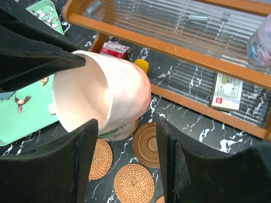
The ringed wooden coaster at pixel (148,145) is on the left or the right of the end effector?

right

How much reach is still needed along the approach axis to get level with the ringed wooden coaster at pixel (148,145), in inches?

3.8

